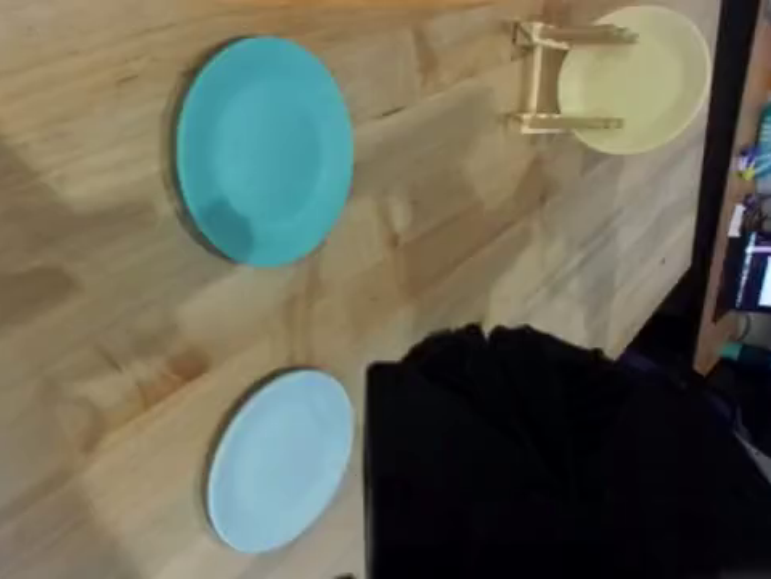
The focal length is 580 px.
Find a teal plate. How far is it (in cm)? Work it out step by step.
Location: (265, 134)
Endpoints: (265, 37), (265, 266)
Span in the image = 266 − 37 = 229 px
True span ≈ 11.4 cm
Distance from the camera = focal length × true span ÷ span in the image = 580 × 11.4 ÷ 229 = 28.9 cm
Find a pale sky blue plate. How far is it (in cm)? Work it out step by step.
Location: (280, 464)
Endpoints: (236, 548), (323, 373)
Span in the image = √((323 − 236)² + (548 − 373)²) = 195 px
True span ≈ 11.5 cm
Distance from the camera = focal length × true span ÷ span in the image = 580 × 11.5 ÷ 195 = 34.2 cm
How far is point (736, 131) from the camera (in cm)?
181.5
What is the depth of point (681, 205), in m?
0.902
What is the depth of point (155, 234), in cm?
27.4
